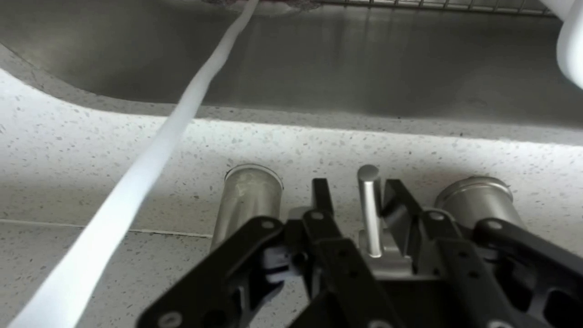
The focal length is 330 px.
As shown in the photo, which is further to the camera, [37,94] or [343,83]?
[343,83]

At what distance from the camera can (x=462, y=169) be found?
235 millimetres

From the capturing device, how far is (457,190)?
0.242 m

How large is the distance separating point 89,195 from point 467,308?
293mm

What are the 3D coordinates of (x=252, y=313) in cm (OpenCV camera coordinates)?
(-1.3, 4.7, 10.7)

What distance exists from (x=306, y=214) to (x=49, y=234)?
0.285 metres

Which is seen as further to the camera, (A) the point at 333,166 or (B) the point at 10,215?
(B) the point at 10,215

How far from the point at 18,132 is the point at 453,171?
311mm

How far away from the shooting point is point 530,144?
0.217 m

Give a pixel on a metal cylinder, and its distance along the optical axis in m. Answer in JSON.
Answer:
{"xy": [248, 196], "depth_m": 0.228}

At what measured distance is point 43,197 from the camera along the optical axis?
0.934 ft

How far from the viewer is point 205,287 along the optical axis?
0.292 feet

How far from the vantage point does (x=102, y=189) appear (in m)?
0.274

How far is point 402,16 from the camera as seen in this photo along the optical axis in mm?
367

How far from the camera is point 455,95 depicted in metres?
0.263

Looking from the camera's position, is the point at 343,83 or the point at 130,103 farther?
the point at 343,83

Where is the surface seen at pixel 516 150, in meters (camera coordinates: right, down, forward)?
(0.148, -0.010, 0.221)

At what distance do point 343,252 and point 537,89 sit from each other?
0.877ft
